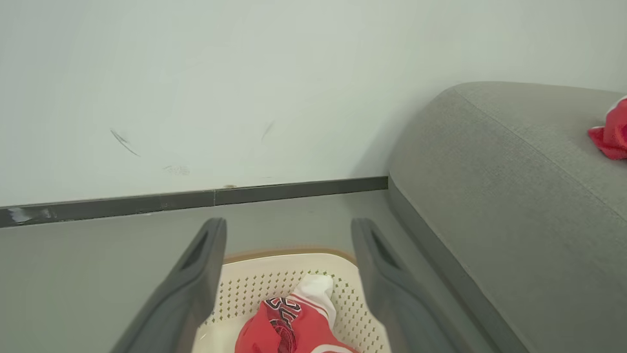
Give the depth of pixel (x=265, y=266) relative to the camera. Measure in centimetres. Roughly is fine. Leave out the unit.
46
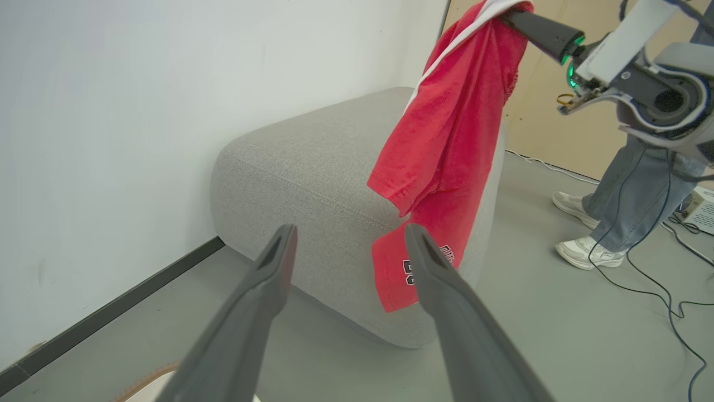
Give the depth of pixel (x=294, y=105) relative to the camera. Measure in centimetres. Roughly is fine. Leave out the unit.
78
